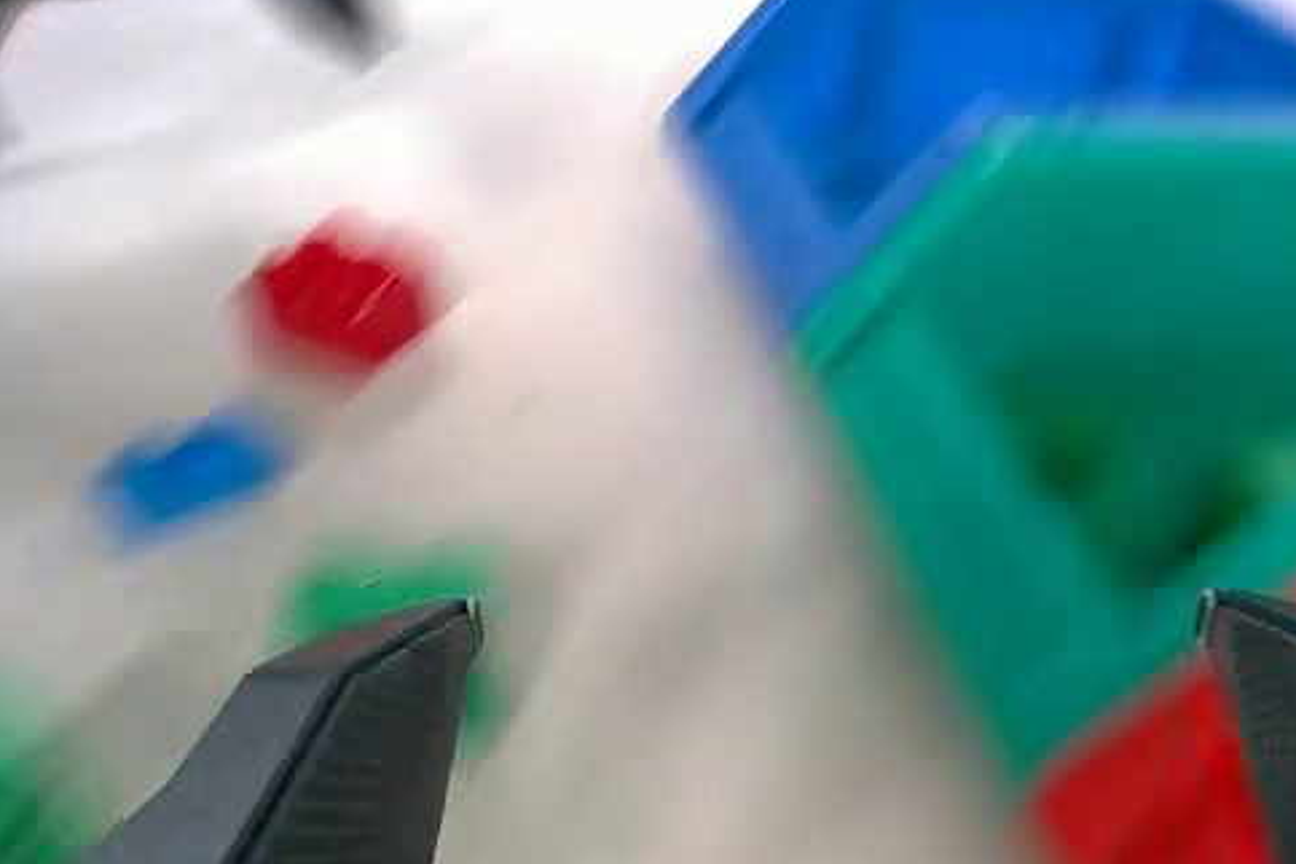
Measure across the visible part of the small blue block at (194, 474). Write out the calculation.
True size ≈ 1.6 cm
Edges: (179, 434), (207, 510)
Size in the image = √((207 - 179)² + (510 - 434)²) = 81 px
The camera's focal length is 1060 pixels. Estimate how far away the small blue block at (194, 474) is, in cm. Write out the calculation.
Distance = focal length · true size / size in the image = 1060 · 1.6 / 81 = 20.9 cm
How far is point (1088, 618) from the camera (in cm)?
16.0
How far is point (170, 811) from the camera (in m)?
0.06
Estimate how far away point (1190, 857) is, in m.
0.14
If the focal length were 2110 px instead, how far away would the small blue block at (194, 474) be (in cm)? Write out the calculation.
Distance = focal length · true size / size in the image = 2110 · 1.6 / 81 = 41.7 cm
